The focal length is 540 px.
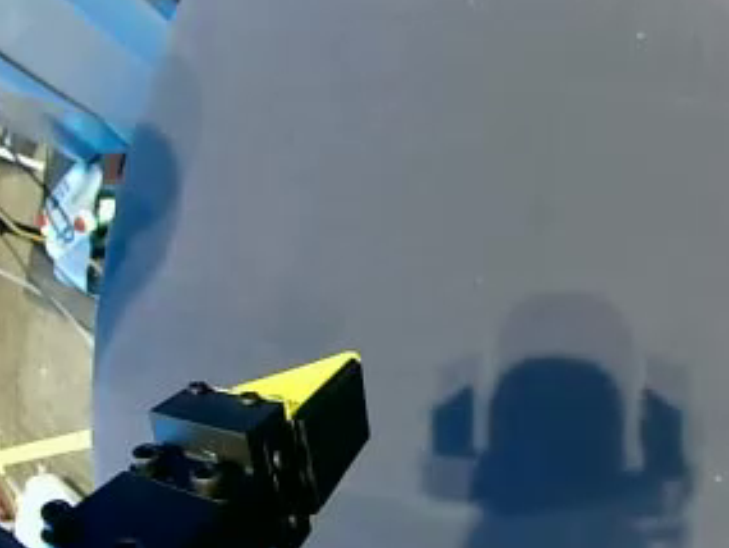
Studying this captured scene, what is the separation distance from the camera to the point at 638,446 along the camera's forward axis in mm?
241

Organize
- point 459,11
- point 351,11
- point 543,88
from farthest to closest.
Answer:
point 351,11, point 459,11, point 543,88

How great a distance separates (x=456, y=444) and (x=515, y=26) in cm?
24.3

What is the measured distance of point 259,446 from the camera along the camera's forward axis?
8.5cm

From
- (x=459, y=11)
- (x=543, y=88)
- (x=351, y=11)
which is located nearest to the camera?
(x=543, y=88)

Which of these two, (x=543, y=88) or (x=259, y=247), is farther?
(x=259, y=247)

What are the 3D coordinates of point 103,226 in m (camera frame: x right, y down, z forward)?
(-0.528, -0.063, 0.982)

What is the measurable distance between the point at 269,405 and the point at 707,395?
0.765 ft

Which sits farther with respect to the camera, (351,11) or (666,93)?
(351,11)

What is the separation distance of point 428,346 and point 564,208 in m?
0.104

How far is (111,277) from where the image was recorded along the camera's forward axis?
1.247ft

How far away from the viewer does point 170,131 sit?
14.78 inches

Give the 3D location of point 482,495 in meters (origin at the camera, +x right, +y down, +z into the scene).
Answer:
(0.053, 0.120, 0.268)

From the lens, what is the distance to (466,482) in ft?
0.892

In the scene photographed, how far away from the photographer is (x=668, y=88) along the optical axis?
0.250 meters

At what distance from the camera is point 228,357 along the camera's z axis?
333mm

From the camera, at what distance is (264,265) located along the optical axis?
0.329 m

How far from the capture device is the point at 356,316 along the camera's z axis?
0.303 m

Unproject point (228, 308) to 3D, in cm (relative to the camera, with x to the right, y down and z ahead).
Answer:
(-8.7, 2.4, 33.6)

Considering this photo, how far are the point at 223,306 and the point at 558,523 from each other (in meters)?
0.230

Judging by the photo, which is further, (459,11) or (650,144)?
(459,11)

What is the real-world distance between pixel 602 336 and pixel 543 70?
0.154 meters

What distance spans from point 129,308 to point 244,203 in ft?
0.409
